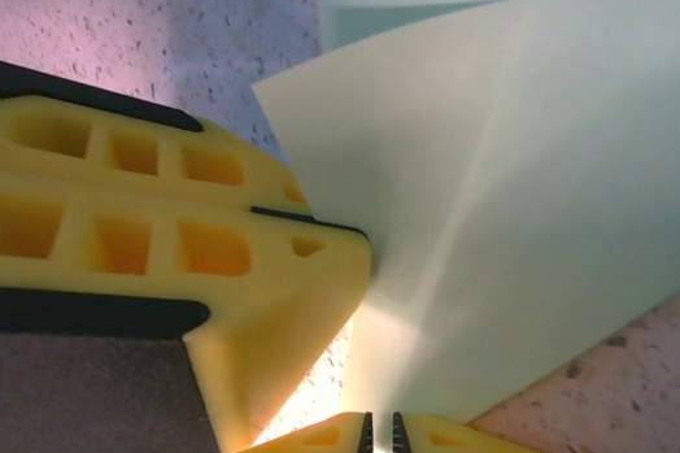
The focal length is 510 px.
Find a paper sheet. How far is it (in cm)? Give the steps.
Pixel: (548, 160)
Edge pixels: (518, 0), (612, 332)
Apparent size = sqrt((612 - 518)^2 + (332 - 0)^2) = 345 px
Actual size ≈ 4.5 cm
Depth = focal length * actual size / apparent size = 510 * 4.5 / 345 = 6.7 cm
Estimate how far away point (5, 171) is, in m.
0.06
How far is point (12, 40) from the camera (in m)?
0.26
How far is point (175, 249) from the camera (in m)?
0.07
